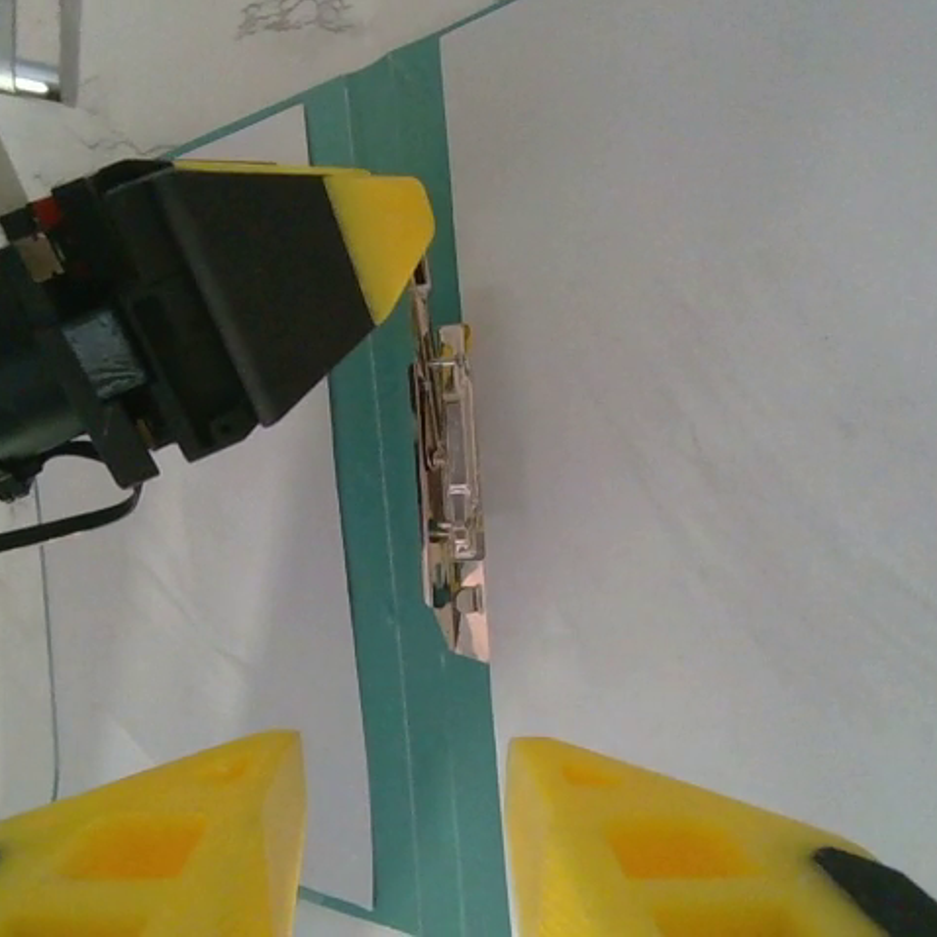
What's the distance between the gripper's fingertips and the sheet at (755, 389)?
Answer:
15.2 centimeters
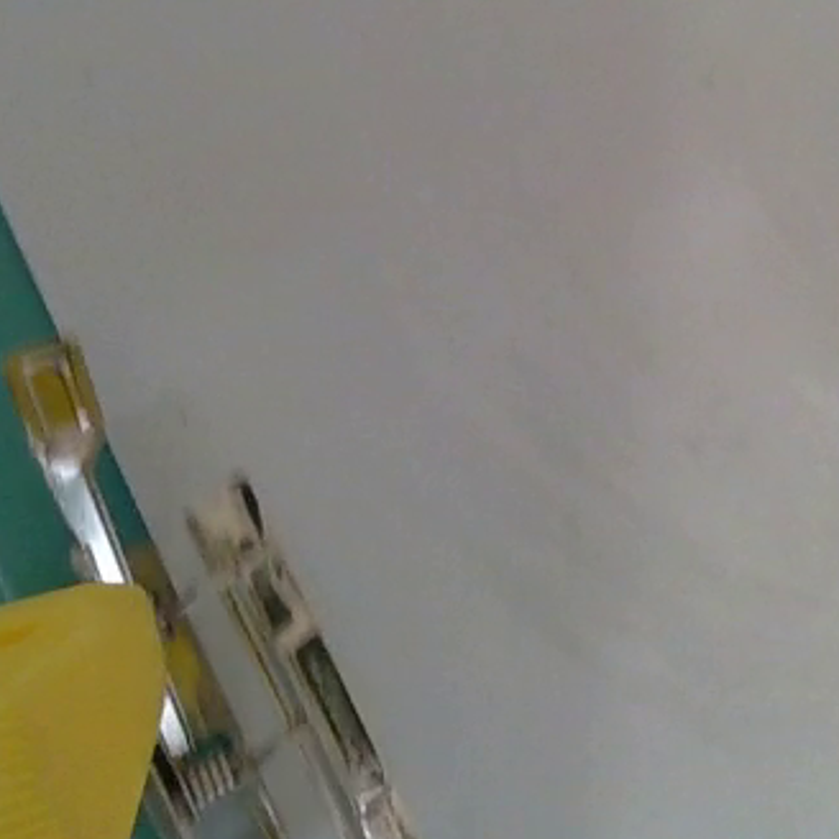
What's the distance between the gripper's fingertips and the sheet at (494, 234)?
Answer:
10.2 centimeters
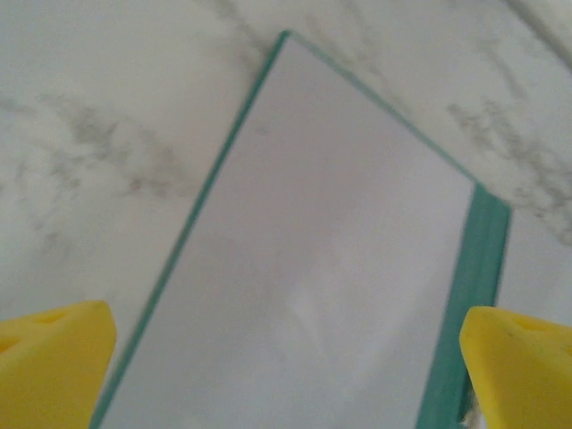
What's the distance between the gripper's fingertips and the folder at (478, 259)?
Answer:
27.9 centimeters
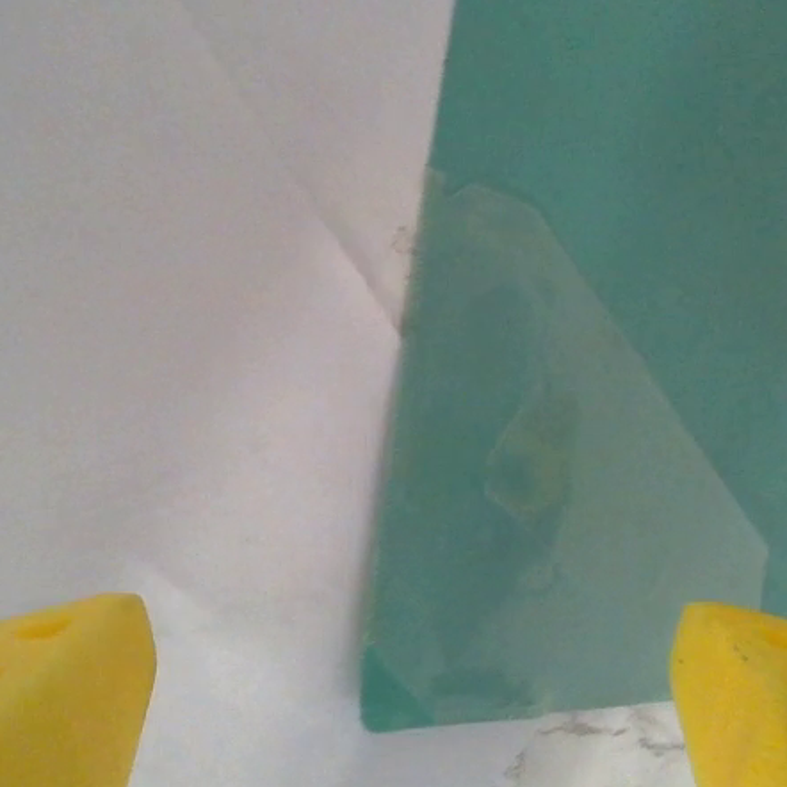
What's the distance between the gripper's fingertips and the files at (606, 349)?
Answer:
17.2 centimeters
